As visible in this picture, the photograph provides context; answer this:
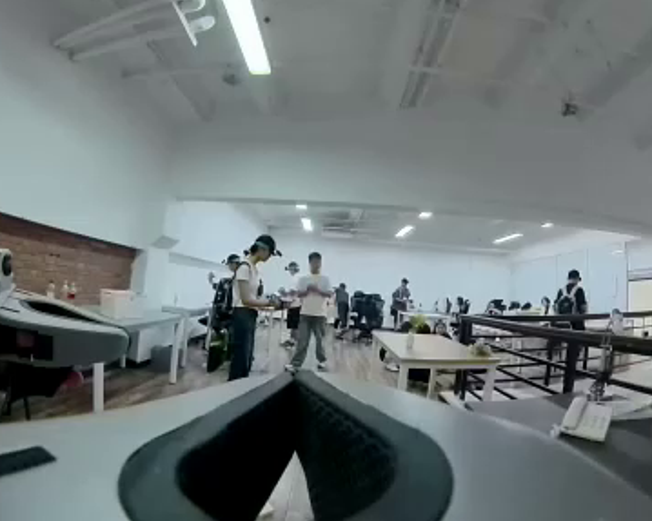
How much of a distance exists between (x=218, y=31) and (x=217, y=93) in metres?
1.045

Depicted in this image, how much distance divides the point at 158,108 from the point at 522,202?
4.595 meters

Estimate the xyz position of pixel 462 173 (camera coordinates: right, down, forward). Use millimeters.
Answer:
(1624, -1000, 2991)

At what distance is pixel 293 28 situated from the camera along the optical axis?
1974 millimetres

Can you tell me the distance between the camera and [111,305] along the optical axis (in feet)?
6.107

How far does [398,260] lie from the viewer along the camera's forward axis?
19.267ft

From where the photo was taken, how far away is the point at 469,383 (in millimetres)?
2856

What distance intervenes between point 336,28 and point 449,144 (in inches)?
72.49

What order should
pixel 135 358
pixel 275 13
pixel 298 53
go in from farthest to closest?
pixel 135 358 → pixel 298 53 → pixel 275 13

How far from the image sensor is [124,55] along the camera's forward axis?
5.800 feet

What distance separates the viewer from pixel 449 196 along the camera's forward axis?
9.805ft

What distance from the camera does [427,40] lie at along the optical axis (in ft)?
6.349

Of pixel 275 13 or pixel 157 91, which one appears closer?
pixel 275 13

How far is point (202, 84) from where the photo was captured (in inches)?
101.90

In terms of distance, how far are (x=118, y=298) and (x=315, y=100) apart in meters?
3.029

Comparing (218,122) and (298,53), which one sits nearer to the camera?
(298,53)

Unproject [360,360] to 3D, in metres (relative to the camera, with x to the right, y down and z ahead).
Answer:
(0.625, 1.771, 4.755)

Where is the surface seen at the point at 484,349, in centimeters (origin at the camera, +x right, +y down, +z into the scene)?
(128.4, 72.9, 205.7)

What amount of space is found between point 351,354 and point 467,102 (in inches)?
177.97

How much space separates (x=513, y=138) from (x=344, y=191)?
2338 mm

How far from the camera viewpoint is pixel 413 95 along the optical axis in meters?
2.793

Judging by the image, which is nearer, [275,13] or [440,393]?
[275,13]

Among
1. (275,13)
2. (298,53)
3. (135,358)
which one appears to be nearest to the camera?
(275,13)
